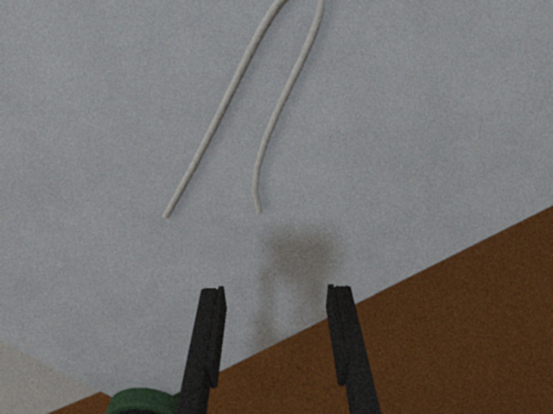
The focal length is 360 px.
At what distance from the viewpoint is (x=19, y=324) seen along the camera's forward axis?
14.12 inches

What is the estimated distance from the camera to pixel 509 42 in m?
0.22

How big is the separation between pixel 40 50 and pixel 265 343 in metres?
0.32

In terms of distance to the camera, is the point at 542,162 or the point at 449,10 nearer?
the point at 449,10

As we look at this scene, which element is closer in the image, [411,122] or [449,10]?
[449,10]

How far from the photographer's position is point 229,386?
2.08m

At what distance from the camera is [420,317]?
175.1 cm

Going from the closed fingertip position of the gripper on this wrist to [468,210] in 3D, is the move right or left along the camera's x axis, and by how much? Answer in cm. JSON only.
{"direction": "right", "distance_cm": 15.5}

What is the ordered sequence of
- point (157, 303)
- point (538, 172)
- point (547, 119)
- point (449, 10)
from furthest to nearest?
1. point (157, 303)
2. point (538, 172)
3. point (547, 119)
4. point (449, 10)

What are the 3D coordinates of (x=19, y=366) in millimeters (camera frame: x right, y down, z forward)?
(-290, 180, 400)

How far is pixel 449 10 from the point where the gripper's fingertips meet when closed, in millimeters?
196

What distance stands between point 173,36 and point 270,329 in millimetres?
280

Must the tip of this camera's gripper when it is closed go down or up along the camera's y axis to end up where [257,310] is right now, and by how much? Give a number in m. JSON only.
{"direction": "down", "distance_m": 0.070}

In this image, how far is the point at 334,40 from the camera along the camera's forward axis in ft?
0.71

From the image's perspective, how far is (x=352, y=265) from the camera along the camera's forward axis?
31.8cm

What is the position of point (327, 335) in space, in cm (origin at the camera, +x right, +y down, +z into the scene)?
(26.4, 66.3, 182.3)

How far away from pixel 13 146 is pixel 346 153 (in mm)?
238

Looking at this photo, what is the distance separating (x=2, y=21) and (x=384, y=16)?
0.739 ft

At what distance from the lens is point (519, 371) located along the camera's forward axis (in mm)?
2011

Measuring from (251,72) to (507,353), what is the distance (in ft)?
7.50

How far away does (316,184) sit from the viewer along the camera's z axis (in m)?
0.27

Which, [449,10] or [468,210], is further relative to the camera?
[468,210]

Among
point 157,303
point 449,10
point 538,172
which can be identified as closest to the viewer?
point 449,10

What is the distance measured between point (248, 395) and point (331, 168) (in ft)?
7.24

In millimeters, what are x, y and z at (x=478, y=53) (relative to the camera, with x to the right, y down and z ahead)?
(125, -96, 220)

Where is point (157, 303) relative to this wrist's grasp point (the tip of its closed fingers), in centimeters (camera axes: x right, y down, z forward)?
(-11.5, 6.2, 21.8)

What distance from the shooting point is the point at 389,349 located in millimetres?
1891
